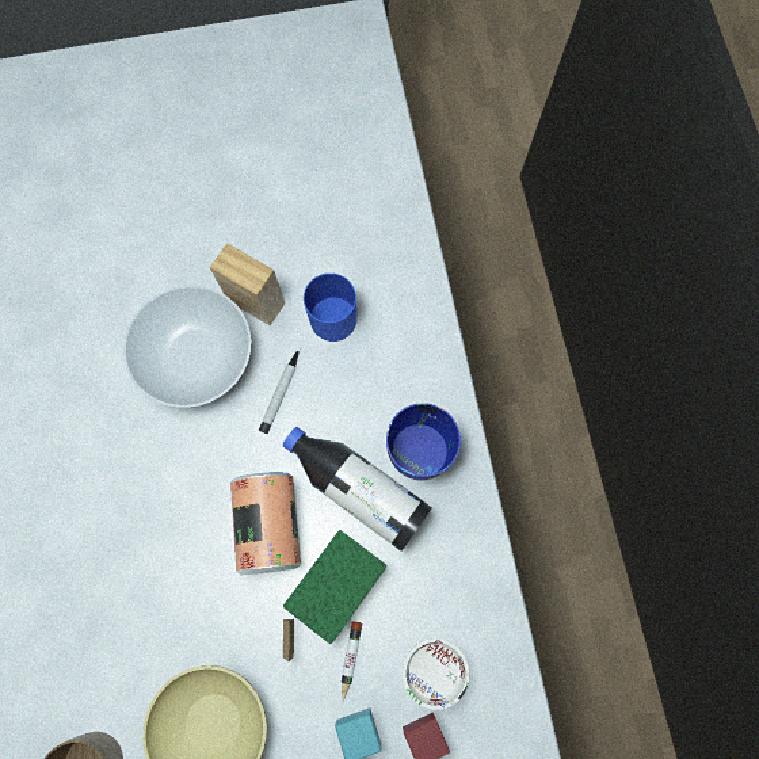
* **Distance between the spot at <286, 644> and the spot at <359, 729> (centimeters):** 12.1
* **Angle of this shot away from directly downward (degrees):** 15
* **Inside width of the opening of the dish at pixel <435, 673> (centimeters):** 6.8
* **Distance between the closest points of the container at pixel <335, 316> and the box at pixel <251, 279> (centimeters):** 3.5
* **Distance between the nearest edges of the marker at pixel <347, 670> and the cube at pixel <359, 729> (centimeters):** 1.5
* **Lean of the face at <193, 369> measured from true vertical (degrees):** 90
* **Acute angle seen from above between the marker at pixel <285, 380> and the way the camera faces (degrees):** 21
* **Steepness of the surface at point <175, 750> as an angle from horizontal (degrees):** 39
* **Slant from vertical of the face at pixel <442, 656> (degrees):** 89
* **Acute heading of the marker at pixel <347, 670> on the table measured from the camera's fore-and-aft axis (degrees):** 10
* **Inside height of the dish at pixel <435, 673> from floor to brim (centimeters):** 2.1
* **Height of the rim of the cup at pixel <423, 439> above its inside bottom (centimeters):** 8.3
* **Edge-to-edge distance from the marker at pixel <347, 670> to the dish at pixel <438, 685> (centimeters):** 5.5
